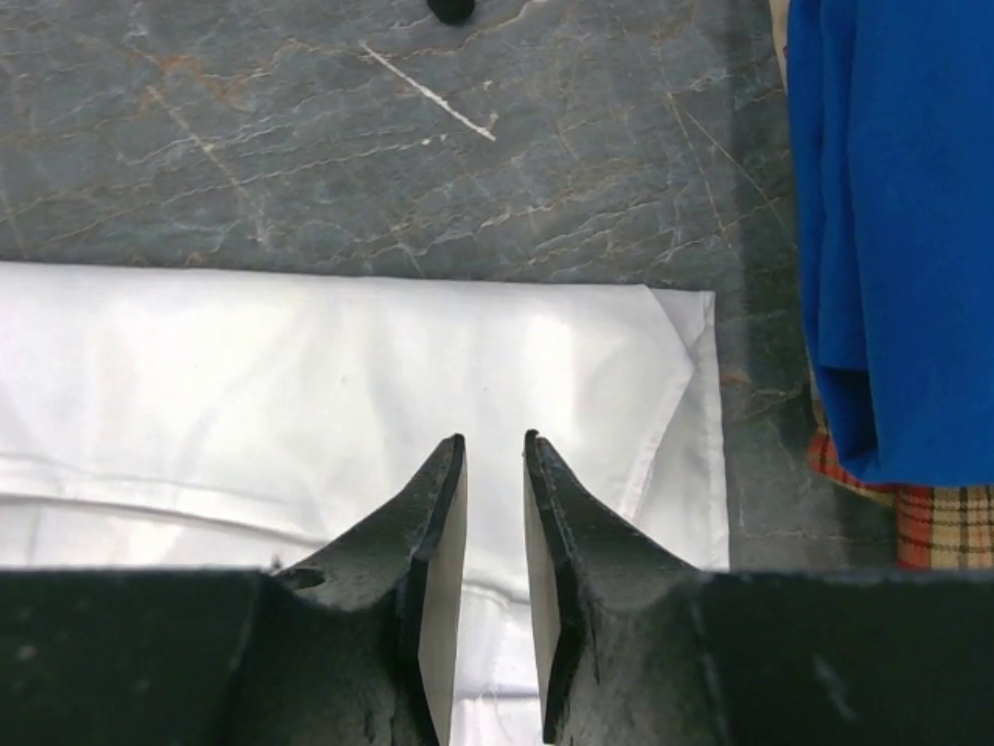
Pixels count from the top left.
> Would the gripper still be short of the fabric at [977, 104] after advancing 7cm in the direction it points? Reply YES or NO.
YES.
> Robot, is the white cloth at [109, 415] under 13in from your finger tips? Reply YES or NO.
YES.
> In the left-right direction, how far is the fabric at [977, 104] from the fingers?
Around 135mm to the right.
